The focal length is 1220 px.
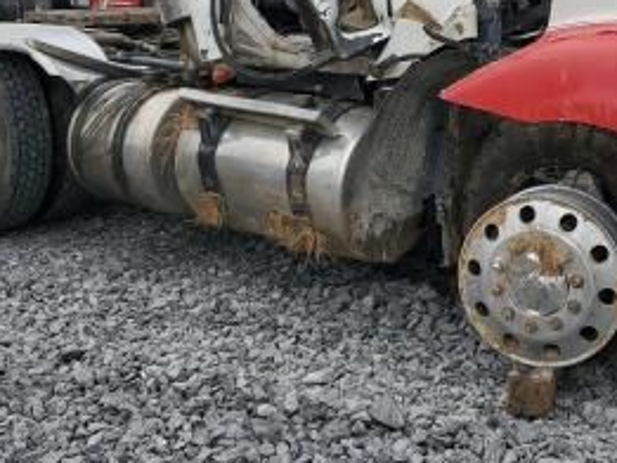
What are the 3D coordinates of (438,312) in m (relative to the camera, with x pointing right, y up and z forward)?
(0.50, -0.31, 4.69)

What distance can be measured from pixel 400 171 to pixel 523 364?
95cm

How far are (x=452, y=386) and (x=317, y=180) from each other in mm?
949

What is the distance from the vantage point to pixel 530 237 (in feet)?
12.1

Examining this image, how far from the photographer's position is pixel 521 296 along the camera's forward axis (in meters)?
3.75

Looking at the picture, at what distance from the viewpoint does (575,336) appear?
12.2ft

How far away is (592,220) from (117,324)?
2.01 meters

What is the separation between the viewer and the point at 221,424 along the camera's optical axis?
12.7 ft

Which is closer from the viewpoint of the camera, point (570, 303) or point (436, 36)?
point (570, 303)

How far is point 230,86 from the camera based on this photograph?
17.3ft

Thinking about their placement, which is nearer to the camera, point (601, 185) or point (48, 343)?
point (601, 185)

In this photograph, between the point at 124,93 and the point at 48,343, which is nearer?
the point at 48,343

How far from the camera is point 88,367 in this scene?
14.3ft

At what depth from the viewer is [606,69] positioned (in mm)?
3481

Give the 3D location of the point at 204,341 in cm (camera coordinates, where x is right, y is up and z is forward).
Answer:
(-37, -39, 458)

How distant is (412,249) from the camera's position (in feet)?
16.2

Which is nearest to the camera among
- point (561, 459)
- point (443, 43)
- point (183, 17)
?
point (561, 459)

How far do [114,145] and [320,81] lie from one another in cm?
103

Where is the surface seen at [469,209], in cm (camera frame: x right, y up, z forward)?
(55, 7, 417)

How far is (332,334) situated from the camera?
460 centimetres

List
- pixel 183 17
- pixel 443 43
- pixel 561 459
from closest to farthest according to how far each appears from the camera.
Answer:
pixel 561 459
pixel 443 43
pixel 183 17

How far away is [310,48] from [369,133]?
25.2 inches

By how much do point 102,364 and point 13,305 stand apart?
86 cm
